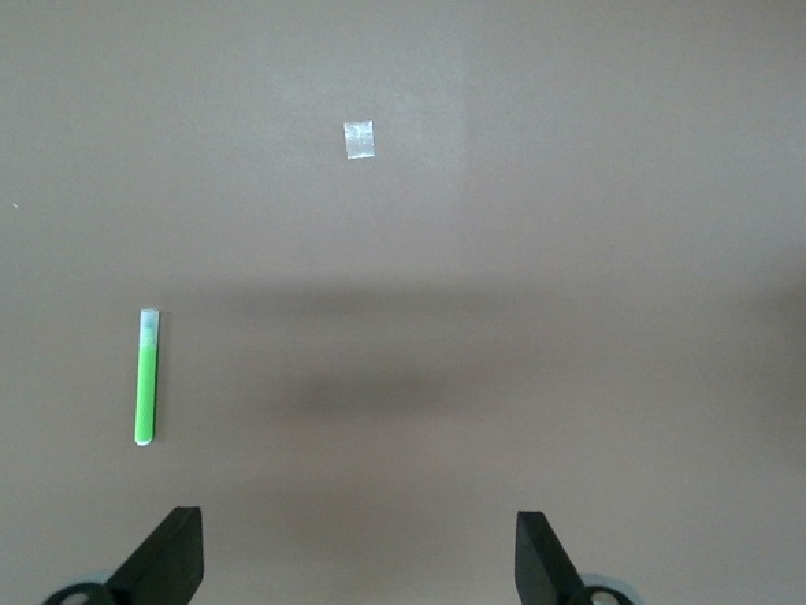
With the gripper as reference, the green pen sits to the left.
Depth-wise, along the approach, the green pen lies in front of the fingers by 33cm.
